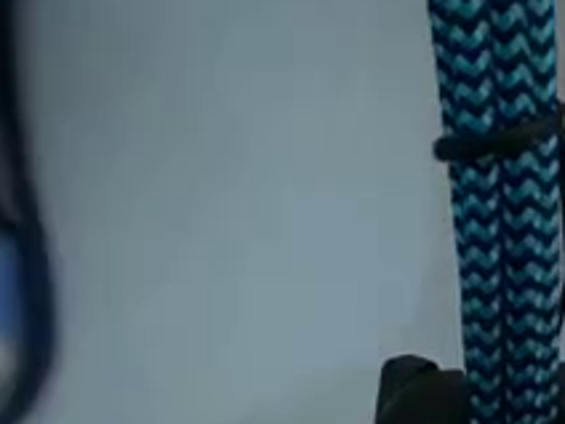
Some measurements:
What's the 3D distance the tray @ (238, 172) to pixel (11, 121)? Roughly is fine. I get 0.04 m.
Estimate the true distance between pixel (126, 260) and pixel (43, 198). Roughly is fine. It's about 0.02 m.
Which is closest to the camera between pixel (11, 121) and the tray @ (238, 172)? Pixel (11, 121), it seems.
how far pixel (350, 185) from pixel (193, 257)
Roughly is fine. Best guess: 0.04 m.
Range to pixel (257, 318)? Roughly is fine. Somewhere near 0.20 m.
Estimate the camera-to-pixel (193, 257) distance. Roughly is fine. Roughly 0.18 m.
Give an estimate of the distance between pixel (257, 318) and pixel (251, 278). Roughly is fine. Roughly 0.01 m in a straight line.
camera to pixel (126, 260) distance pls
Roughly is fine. 0.17 m, roughly.
